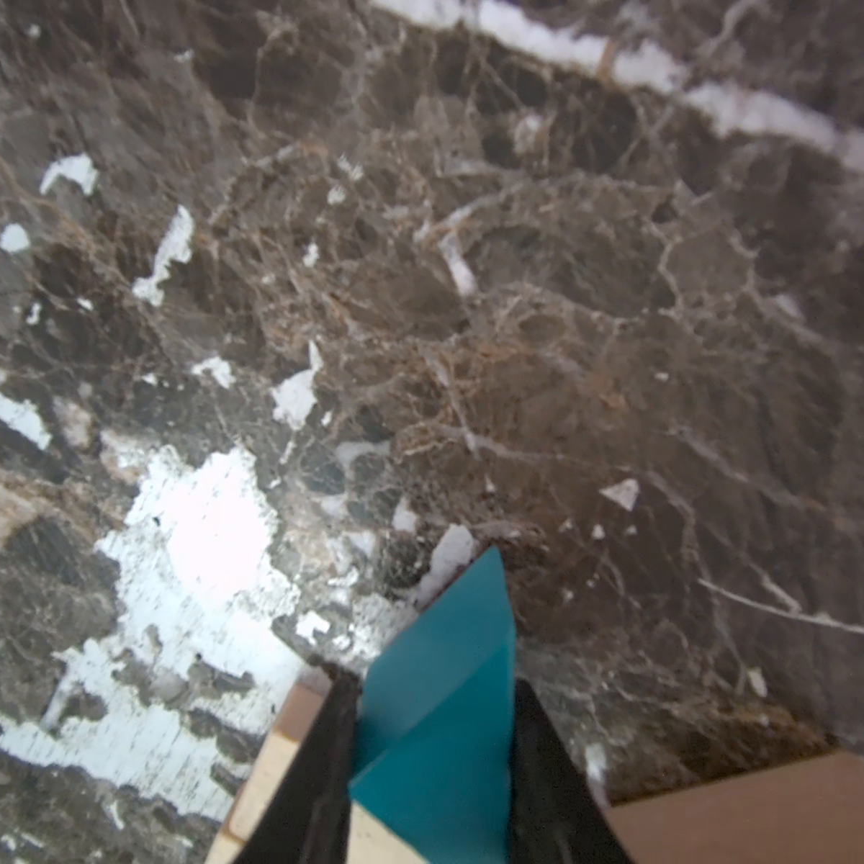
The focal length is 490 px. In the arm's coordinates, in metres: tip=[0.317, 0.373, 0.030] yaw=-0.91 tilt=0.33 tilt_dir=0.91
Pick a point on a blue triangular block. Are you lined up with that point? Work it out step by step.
Blue triangular block: at (443, 657)
Where the gripper would land: (430, 710)
Error right in the picture ~ 0.003 m
Error up in the picture ~ 0.013 m
Picture right, in the arm's axes = (cos(yaw), sin(yaw)) = (cos(-0.91), sin(-0.91)) = (0.614, -0.790)
Picture up, in the arm's axes = (-sin(yaw), cos(yaw)) = (0.790, 0.614)
Move = error right * picture right + error up * picture up = 0.003 * (0.614, -0.790) + 0.013 * (0.790, 0.614) = (0.012, 0.006) m
Goal = tip + move = (0.317, 0.373) + (0.012, 0.006) = (0.329, 0.379) m
Distance to move = sqrt(0.012**2 + 0.006**2) = 0.013 m
Lined up (within 0.02 m)? 0.013 < 0.02, so yes
